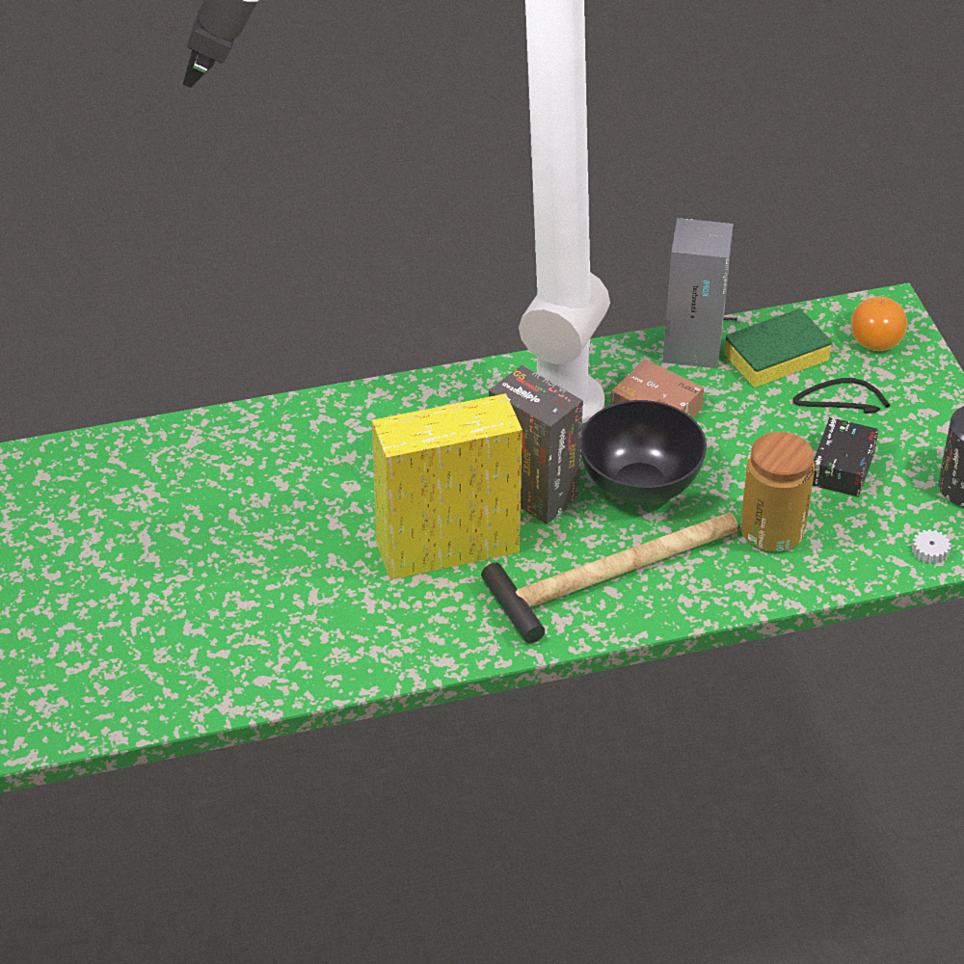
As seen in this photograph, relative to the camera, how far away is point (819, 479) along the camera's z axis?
294.2cm

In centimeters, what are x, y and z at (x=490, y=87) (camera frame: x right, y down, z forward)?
(1.6, -79.1, 489.7)

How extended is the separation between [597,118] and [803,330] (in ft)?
5.924

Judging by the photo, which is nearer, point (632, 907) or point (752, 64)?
point (632, 907)

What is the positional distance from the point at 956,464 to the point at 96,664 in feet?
3.374

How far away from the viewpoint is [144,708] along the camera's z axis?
8.860ft

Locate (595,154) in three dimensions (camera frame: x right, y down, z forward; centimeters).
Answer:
(22.0, -63.5, 474.1)

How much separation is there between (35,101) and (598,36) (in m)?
1.150

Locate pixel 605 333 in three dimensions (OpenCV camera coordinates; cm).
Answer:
(22.1, -26.6, 436.9)

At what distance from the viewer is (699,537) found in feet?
9.394

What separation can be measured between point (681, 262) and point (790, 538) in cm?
37.9

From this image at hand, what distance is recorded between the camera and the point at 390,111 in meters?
4.838

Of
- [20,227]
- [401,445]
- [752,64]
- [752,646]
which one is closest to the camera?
[401,445]

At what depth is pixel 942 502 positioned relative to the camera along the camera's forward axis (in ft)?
9.628

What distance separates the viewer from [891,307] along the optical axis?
309.1 cm

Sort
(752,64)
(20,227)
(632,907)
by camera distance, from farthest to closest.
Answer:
(752,64) → (20,227) → (632,907)

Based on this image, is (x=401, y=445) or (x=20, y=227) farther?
(x=20, y=227)

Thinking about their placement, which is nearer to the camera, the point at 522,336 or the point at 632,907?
the point at 522,336

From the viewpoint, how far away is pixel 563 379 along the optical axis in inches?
116.36

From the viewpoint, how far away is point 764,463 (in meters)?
2.794

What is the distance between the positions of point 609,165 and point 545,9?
2.130 metres

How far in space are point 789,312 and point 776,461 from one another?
1.281 ft

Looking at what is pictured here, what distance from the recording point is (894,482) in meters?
2.959
